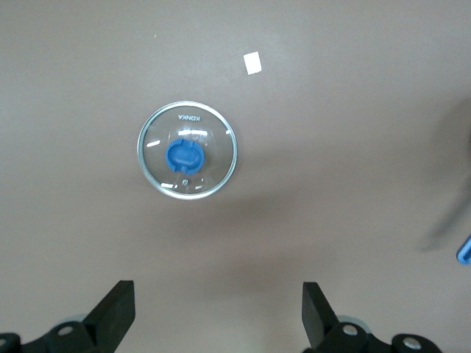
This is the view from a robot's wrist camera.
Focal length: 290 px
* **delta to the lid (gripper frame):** Left 7 centimeters, up 9 centimeters and forward 30 centimeters
